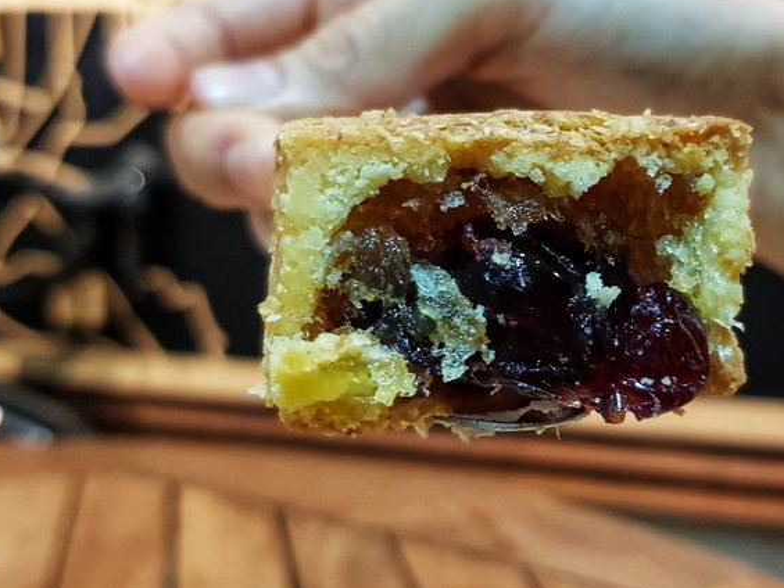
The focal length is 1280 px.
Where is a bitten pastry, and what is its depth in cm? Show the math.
Location: (503, 269)
Edges: (269, 290), (748, 244)
Size in pixels = √((748 - 269)² + (290 - 244)²) = 481 px
Actual size ≈ 4.2 cm
Distance = focal length × actual size / size in pixels = 1280 × 4.2 / 481 = 11.2 cm
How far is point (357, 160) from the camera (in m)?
0.107
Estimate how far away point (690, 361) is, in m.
0.112
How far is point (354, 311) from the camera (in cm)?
11.2
